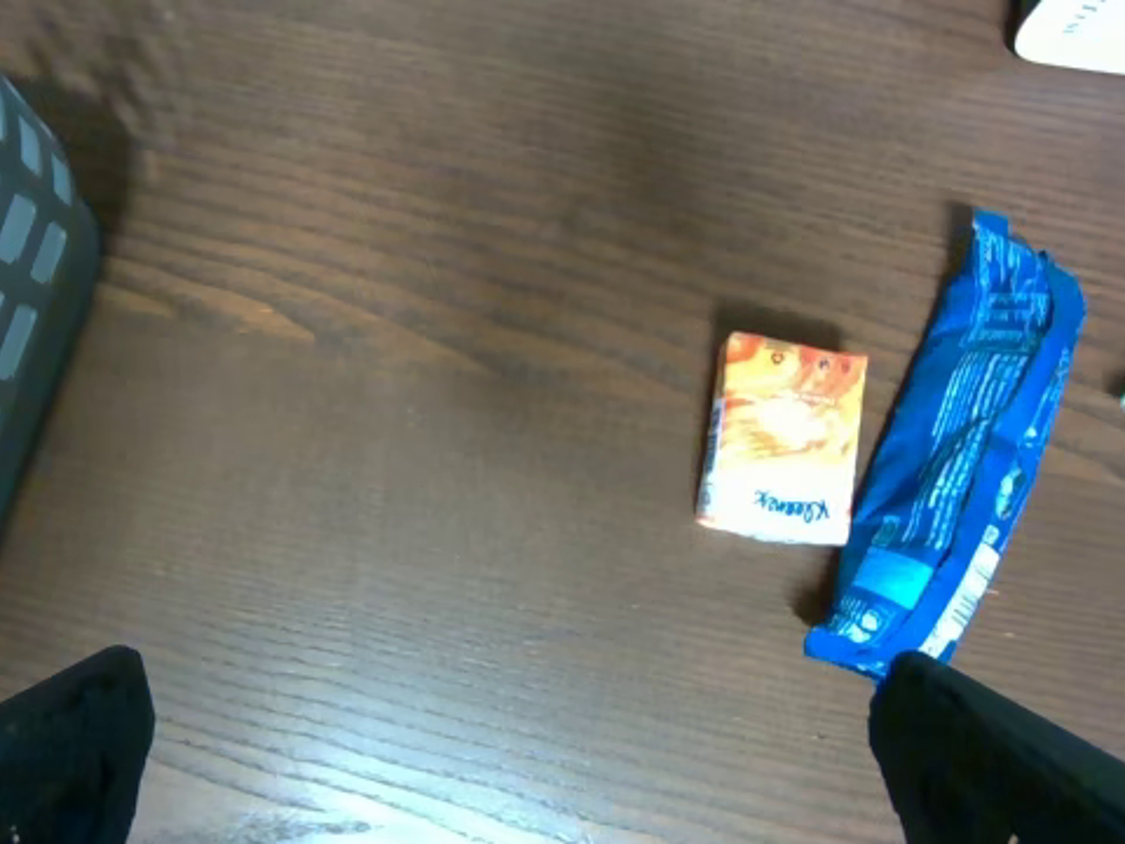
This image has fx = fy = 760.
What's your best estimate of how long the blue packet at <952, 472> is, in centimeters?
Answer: 17.9 centimeters.
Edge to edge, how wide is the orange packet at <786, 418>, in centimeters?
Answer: 5.4 centimeters.
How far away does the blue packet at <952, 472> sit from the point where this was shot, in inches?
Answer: 11.2 inches.
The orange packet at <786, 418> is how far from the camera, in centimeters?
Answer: 28.6 centimeters.
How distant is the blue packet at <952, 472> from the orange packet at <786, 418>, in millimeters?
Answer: 65 millimeters.
